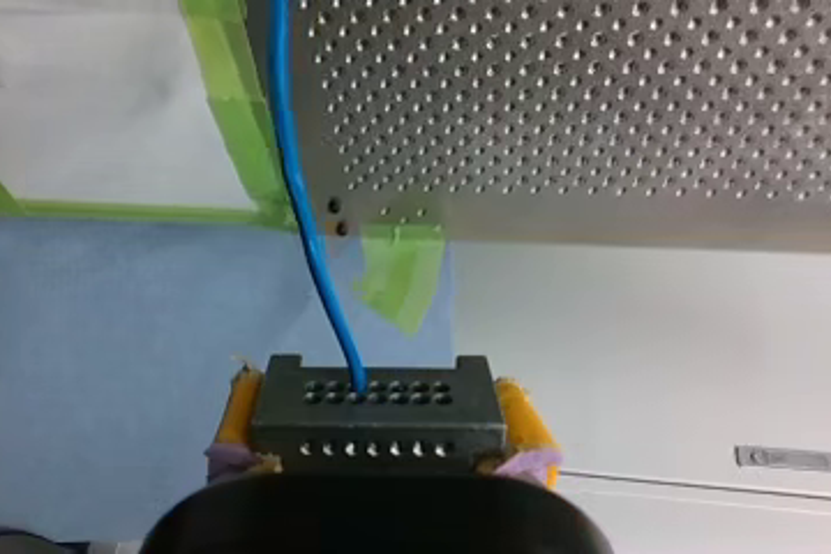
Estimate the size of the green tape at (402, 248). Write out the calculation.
True span ≈ 8.2 cm
Edges: (393, 322), (405, 226)
Span in pixels = √((405 − 393)² + (322 − 226)²) = 97 px
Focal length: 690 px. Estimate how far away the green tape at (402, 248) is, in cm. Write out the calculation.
Depth = focal length × true span / span in pixels = 690 × 8.2 / 97 = 58.3 cm
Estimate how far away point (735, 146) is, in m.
0.454
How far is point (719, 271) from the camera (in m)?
0.903
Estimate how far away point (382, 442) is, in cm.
11.2
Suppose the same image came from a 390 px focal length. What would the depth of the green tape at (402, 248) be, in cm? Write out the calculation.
Depth = focal length × true span / span in pixels = 390 × 8.2 / 97 = 33.0 cm
